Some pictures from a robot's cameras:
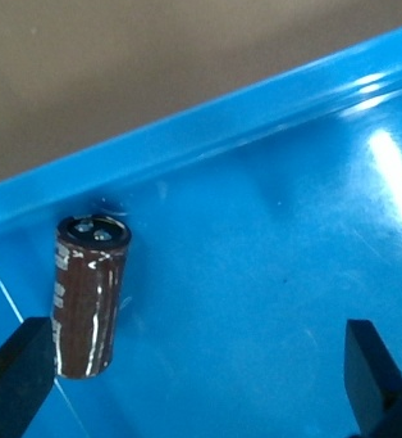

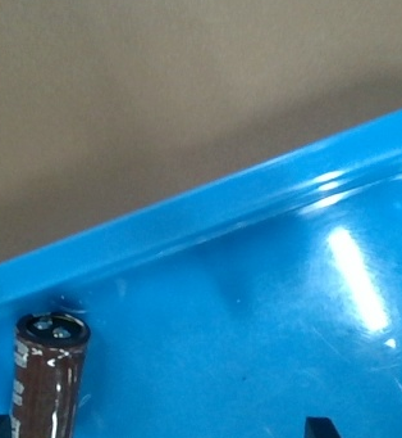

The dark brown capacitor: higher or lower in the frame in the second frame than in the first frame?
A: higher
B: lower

B: lower

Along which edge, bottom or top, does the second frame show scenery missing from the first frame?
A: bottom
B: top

B: top

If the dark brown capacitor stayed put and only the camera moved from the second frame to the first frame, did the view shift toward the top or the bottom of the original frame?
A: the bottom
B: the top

A: the bottom

